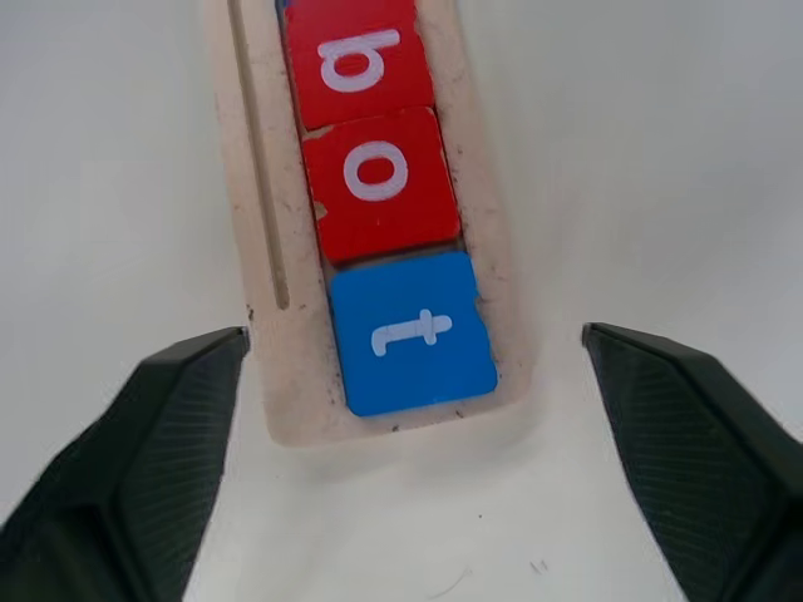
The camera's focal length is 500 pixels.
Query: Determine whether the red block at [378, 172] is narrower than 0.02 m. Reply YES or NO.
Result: NO
